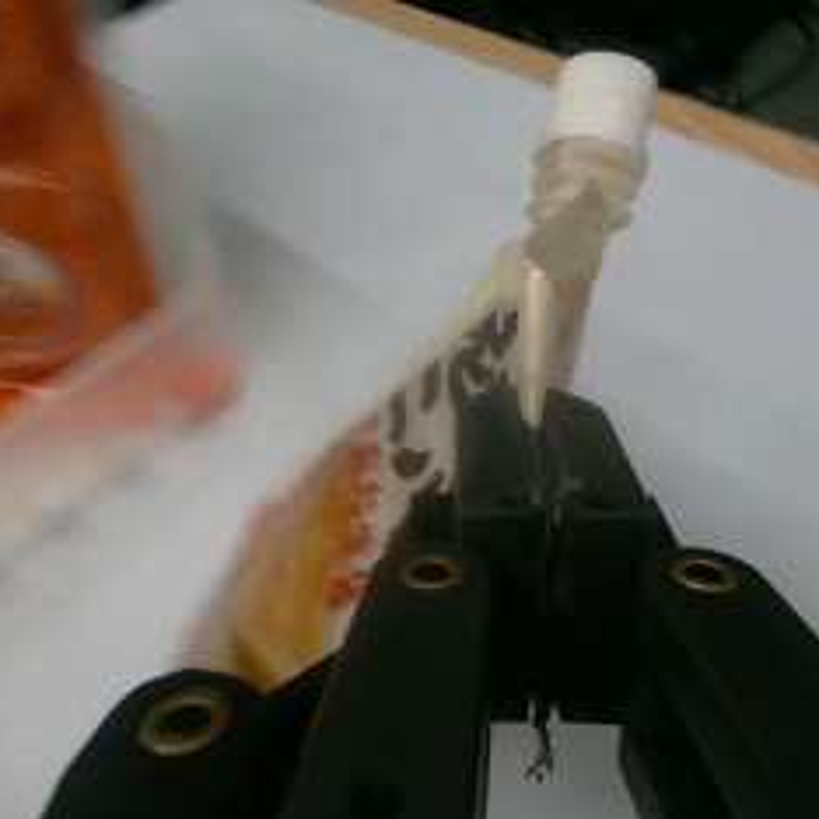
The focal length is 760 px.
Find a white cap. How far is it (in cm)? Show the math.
Position in the image: (603, 82)
Edge pixels: (558, 96), (652, 103)
Span in pixels = √((652 - 558)² + (103 - 96)²) = 94 px
True span ≈ 1.6 cm
Distance = focal length · true span / span in pixels = 760 · 1.6 / 94 = 12.9 cm
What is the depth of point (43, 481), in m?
0.218
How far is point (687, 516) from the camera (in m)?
0.211
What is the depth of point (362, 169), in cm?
33.6
